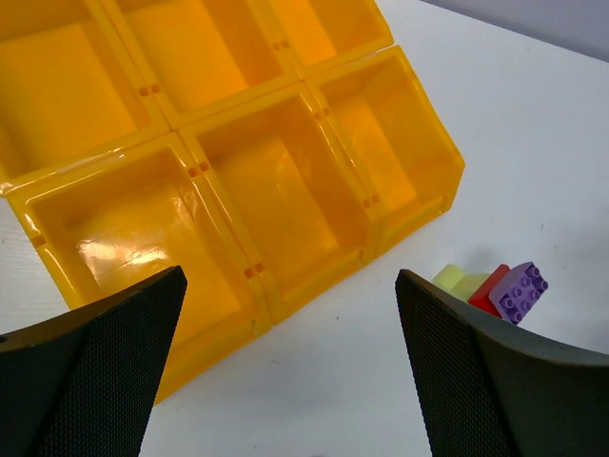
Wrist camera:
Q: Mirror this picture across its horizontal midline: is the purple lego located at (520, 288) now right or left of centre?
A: Right
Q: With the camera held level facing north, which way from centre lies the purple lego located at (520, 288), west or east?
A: East
